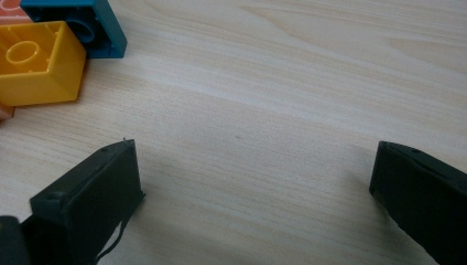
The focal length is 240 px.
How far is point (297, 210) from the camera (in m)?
0.093
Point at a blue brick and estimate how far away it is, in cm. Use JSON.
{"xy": [83, 24], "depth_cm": 11.0}
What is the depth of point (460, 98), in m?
0.116
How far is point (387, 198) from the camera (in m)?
0.077
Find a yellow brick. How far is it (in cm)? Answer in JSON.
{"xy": [39, 62], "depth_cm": 10.1}
